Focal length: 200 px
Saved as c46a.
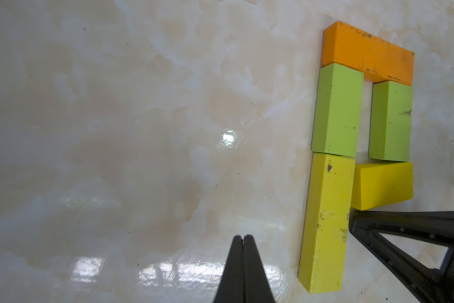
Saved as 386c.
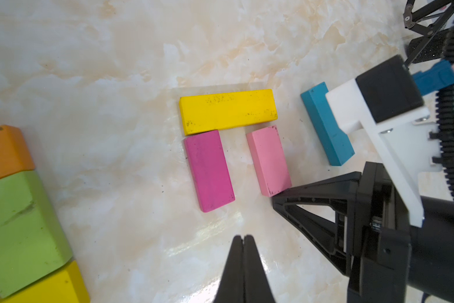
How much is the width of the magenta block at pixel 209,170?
3.0 centimetres

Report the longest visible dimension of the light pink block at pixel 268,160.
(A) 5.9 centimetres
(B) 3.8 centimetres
A

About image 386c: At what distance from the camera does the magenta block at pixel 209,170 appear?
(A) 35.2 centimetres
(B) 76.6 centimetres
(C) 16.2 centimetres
C

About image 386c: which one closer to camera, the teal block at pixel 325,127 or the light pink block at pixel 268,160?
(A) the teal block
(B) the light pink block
B

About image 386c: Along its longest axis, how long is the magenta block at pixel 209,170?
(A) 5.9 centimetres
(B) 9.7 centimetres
A

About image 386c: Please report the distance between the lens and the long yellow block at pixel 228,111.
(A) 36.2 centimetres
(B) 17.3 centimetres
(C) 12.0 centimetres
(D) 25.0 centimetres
B

